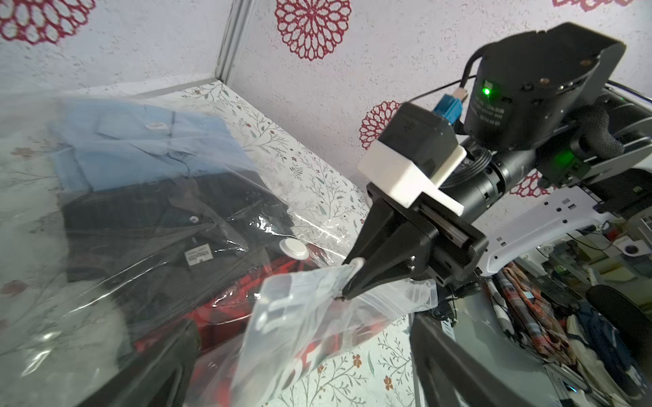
The left/right gap between the gripper fingers and the light blue folded shirt at (140, 140) measures 11.2 inches left.
With the gripper as reference, the dark folded shirt at (159, 226) sits to the left.
The gripper's remaining advance to be level with the light blue folded shirt at (140, 140) is 12.8 inches.
